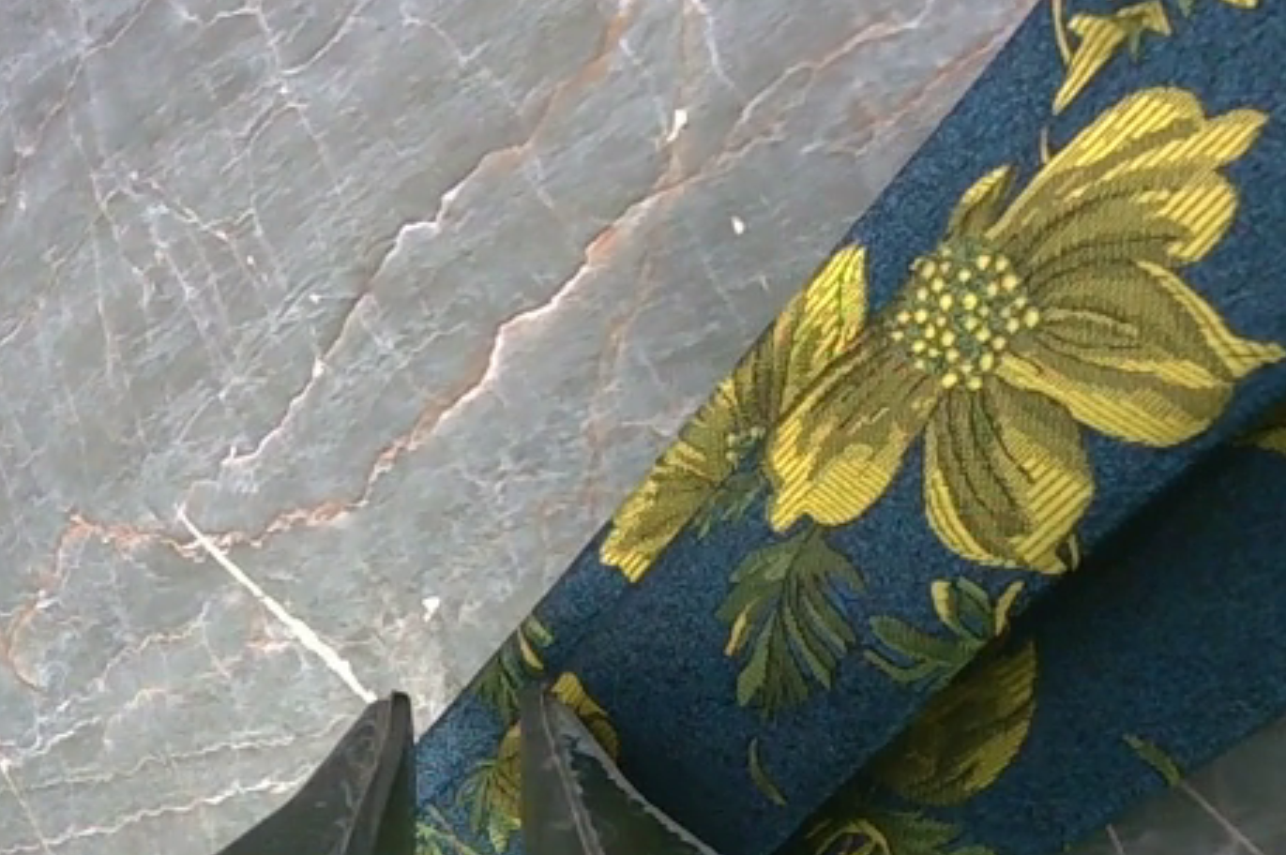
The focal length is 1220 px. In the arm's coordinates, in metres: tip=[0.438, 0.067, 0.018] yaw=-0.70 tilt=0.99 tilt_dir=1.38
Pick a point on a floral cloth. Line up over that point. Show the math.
Floral cloth: at (1219, 364)
Spot straight below the gripper: (467, 722)
Error right in the image ≈ 0.079 m
Error up in the image ≈ 0.038 m
Image right, in the arm's axes = (cos(yaw), sin(yaw)) = (cos(-0.70), sin(-0.70)) = (0.765, -0.644)
Image up, in the arm's axes = (-sin(yaw), cos(yaw)) = (0.644, 0.765)
Move = error right * image right + error up * image up = 0.079 * (0.765, -0.644) + 0.038 * (0.644, 0.765) = (0.085, -0.022) m
Target = tip + move = (0.438, 0.067) + (0.085, -0.022) = (0.523, 0.045) m
Distance to move = sqrt(0.085^2 + (-0.022)^2) = 0.088 m
Lined up before the move (within 0.02 m)? 0.088 >= 0.02, so no
